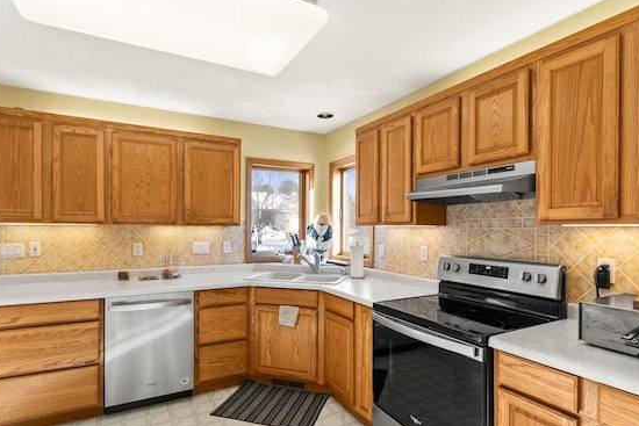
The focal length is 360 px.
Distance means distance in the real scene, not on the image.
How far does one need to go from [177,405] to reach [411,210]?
2312mm

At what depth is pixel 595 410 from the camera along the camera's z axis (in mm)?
1202

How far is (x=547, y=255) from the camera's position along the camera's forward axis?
199cm

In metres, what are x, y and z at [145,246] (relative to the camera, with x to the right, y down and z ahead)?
(-1.61, 0.31, 3.30)

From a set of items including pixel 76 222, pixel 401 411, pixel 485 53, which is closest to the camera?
pixel 401 411

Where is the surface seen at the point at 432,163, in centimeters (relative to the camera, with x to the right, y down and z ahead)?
(75, -33, 240)

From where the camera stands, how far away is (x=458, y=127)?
2.23 metres

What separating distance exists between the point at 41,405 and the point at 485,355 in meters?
2.77

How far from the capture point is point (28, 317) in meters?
2.32

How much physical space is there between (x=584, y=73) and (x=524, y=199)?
28.8 inches

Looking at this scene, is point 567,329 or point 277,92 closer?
point 567,329

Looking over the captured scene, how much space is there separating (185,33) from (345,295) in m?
1.88

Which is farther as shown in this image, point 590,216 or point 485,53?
point 485,53

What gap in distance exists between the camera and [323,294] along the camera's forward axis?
2857 millimetres

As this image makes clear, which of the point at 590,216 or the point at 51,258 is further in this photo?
the point at 51,258

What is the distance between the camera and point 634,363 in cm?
122

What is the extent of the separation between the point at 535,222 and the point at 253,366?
241 cm

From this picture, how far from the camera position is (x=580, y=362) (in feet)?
4.07

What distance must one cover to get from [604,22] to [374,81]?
1489 millimetres

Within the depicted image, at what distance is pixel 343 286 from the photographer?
9.39 feet

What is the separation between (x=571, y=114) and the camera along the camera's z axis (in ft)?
5.44

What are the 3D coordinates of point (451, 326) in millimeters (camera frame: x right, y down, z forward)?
(631, 545, 1700)

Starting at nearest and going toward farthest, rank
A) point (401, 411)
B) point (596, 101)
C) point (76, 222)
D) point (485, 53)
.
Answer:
1. point (596, 101)
2. point (401, 411)
3. point (485, 53)
4. point (76, 222)
